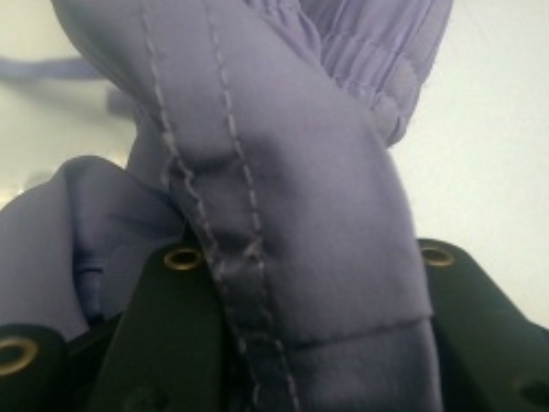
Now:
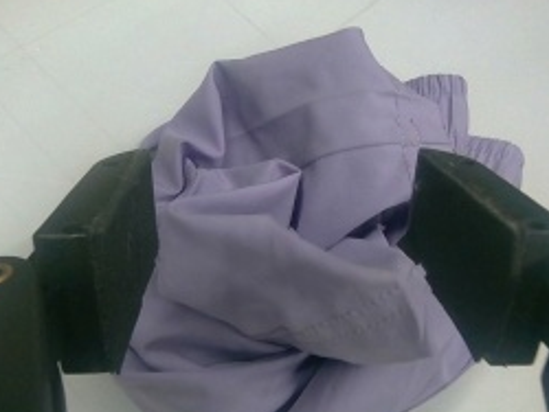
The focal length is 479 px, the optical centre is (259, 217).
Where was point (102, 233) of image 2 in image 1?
on the gripper
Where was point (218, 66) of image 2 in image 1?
out of view
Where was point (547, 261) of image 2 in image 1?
on the gripper
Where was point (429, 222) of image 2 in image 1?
on the gripper
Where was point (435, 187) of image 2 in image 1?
on the gripper
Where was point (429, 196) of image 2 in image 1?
on the gripper
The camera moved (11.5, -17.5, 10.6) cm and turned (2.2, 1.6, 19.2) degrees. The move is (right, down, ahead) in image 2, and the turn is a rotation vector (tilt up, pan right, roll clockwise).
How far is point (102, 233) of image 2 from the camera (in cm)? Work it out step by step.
In image 1: it moves with the camera, so can't triangulate
Depth ≈ 7.6 cm
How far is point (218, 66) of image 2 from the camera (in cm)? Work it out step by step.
In image 1: out of view, so can't triangulate
Depth ≈ 19.0 cm
